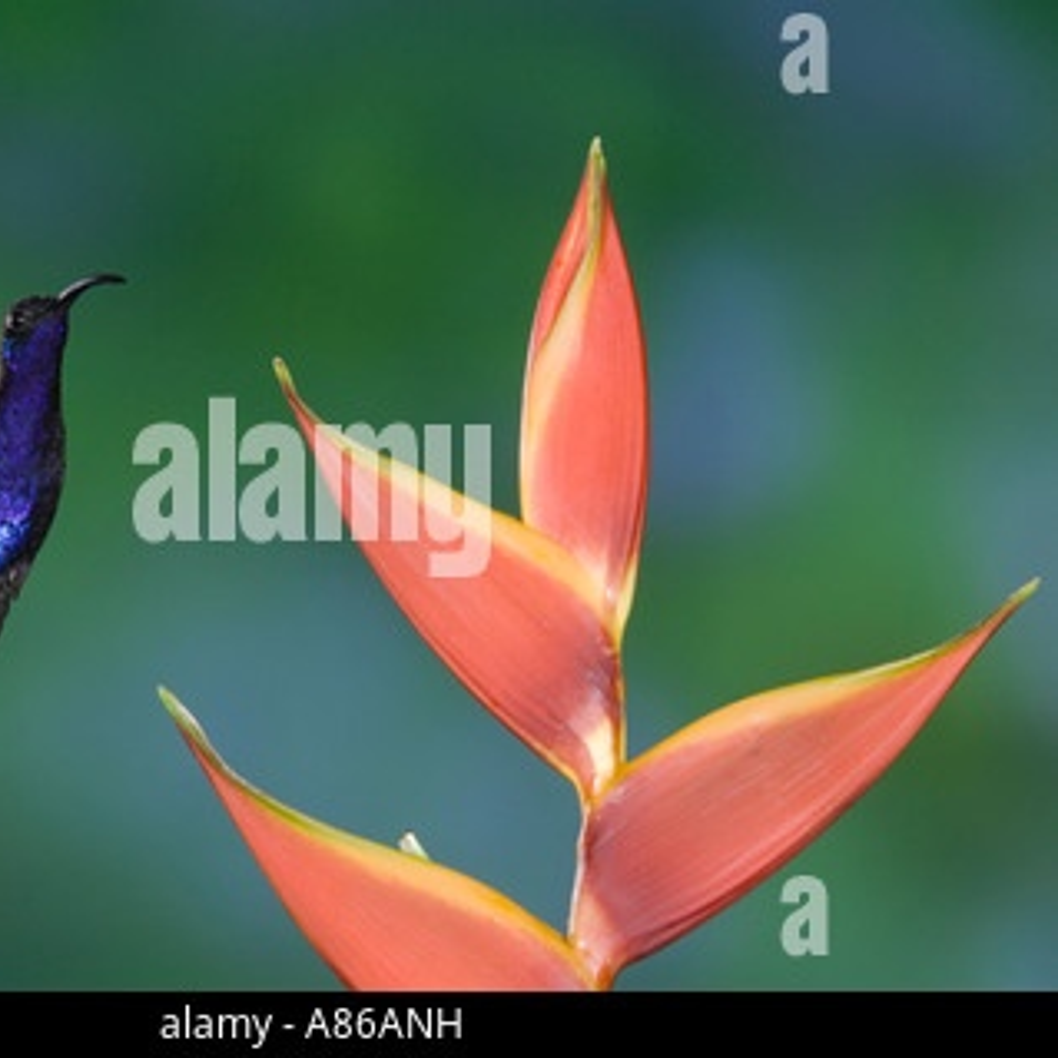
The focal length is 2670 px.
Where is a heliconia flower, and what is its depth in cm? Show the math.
Location: (568, 688)
Opposite edges: (555, 986), (595, 144)
Size in pixels = sqrt((595 - 555)^2 + (986 - 144)^2) = 843 px
True size ≈ 18.9 cm
Distance = focal length * true size / size in pixels = 2670 * 18.9 / 843 = 59.9 cm
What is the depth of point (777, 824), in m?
0.59
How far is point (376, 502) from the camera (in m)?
0.59
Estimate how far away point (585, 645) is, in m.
0.60
